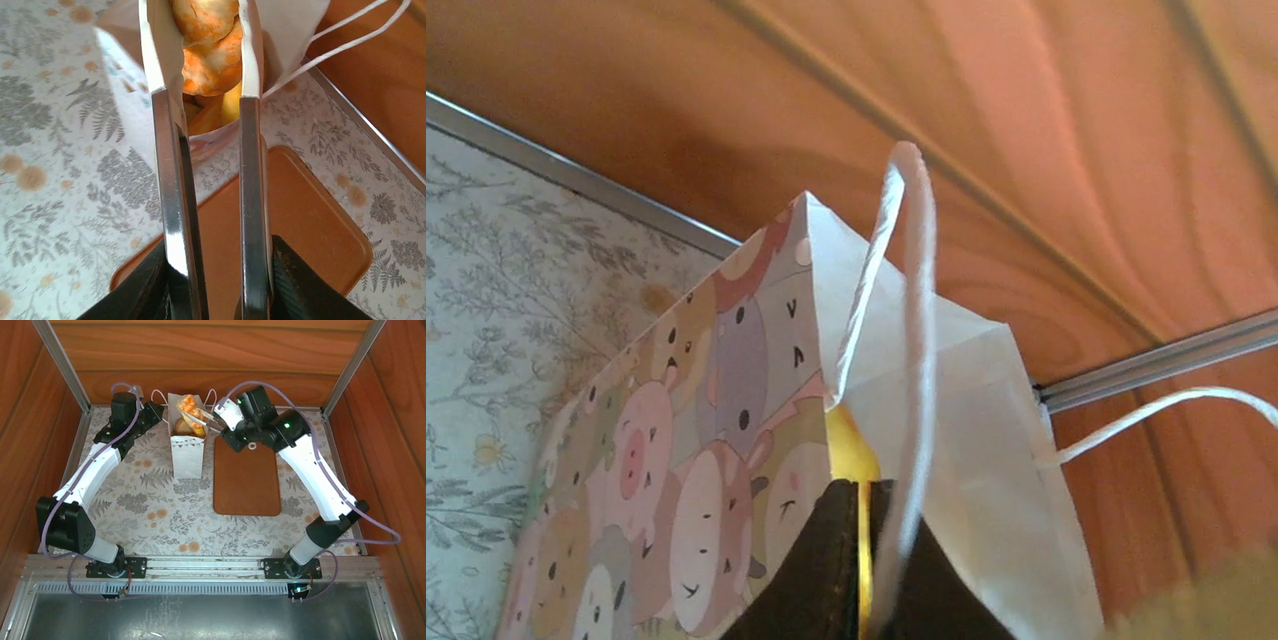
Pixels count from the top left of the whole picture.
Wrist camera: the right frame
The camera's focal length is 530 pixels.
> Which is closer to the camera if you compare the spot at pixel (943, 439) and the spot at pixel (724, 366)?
spot at pixel (724, 366)
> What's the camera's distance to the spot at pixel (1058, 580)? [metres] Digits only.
0.21
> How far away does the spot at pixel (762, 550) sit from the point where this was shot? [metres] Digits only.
0.14
